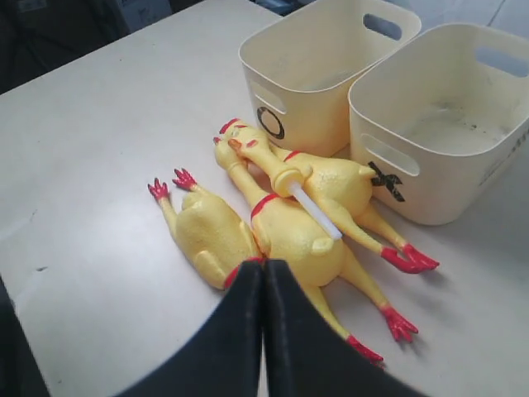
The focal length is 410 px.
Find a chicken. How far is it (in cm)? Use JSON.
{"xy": [208, 231], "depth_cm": 48.2}
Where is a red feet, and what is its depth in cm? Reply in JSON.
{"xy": [401, 328], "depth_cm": 43.3}
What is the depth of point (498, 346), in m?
0.421
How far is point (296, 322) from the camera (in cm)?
8.2
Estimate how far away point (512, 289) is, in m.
0.458
